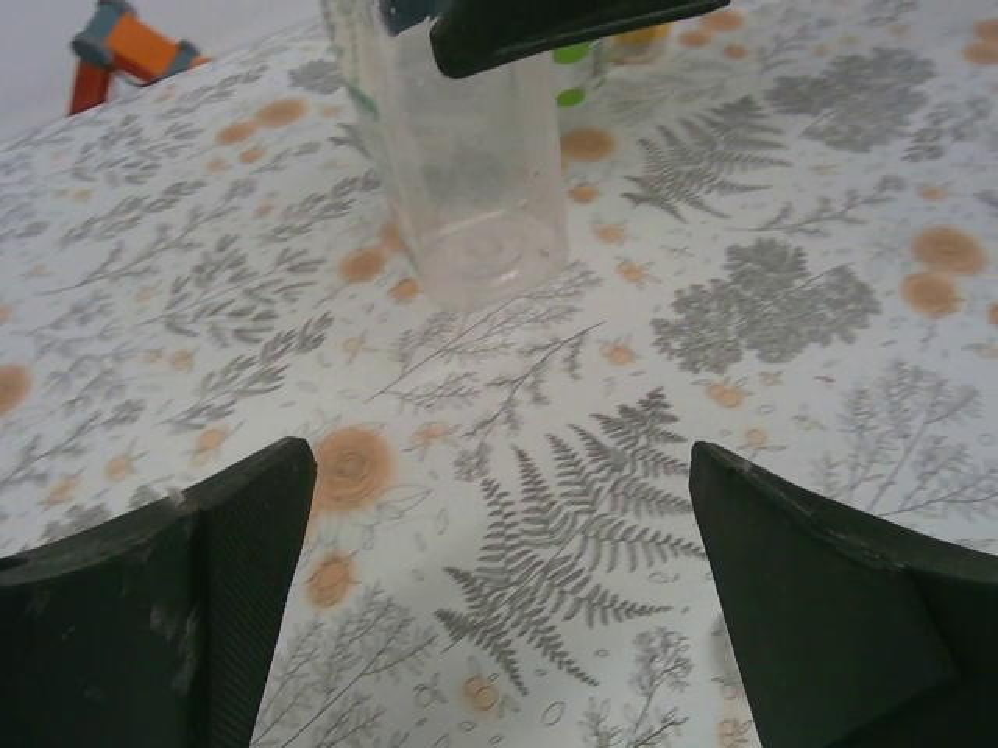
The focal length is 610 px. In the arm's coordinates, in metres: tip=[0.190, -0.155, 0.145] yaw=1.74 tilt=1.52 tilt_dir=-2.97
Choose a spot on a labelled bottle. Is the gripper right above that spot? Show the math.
Labelled bottle: pixel (465, 155)
Spot straight below the gripper: (519, 615)
Gap right in the image ≈ -0.010 m
Gap up in the image ≈ 0.106 m
Image right, in the arm's axes = (cos(yaw), sin(yaw)) = (cos(1.74), sin(1.74)) = (-0.168, 0.986)
Image up, in the arm's axes = (-sin(yaw), cos(yaw)) = (-0.986, -0.168)
Move = gap right × image right + gap up × image up = -0.010 × (-0.168, 0.986) + 0.106 × (-0.986, -0.168) = (-0.103, -0.028) m
Target = tip + move = (0.190, -0.155) + (-0.103, -0.028) = (0.087, -0.183) m
Distance to move = √((-0.103)² + (-0.028)²) = 0.107 m
Lined up (within 0.02 m)? 0.107 ≥ 0.02, so no
